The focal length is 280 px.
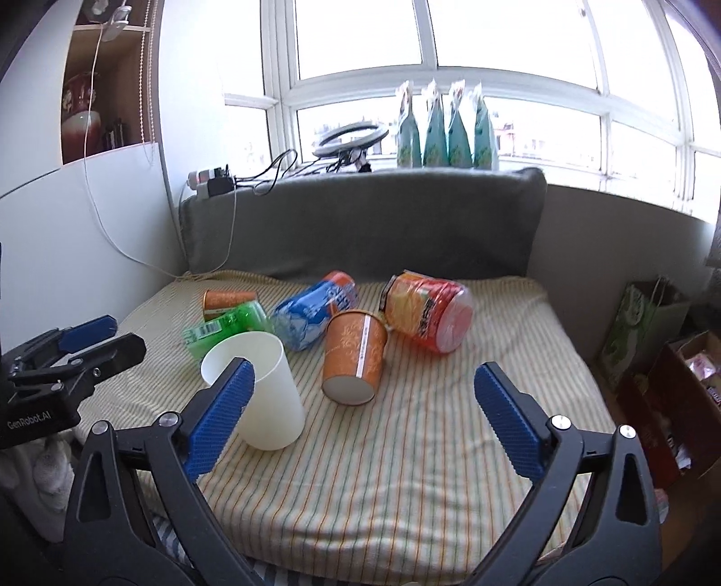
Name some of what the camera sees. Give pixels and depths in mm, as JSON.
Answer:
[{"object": "striped table", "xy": [427, 473], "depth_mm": 190}, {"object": "orange paper cup", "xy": [356, 360], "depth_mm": 255}, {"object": "red-orange jar", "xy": [427, 313], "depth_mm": 294}]

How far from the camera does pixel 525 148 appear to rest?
39.12 inches

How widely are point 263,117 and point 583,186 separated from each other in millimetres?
1289

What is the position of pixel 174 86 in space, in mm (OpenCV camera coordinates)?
(-544, -578, 509)

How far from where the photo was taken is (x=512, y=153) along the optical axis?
1.027 meters

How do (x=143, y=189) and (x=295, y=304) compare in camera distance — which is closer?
(x=295, y=304)

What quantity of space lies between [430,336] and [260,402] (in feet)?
0.619

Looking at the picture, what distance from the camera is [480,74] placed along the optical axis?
0.866 m

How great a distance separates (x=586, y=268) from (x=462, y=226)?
0.293 metres

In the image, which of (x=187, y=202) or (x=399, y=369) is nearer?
(x=399, y=369)

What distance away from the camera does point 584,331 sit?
0.495m

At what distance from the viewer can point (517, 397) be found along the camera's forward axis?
0.251ft

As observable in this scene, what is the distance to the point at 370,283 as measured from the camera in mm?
519

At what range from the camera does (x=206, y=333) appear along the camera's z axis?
0.316 meters

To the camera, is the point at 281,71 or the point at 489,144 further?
the point at 281,71

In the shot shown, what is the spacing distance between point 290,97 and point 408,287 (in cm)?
123.7

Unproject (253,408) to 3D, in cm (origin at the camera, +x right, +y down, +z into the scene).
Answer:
(-8.4, 9.5, 19.0)

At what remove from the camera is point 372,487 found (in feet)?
0.603
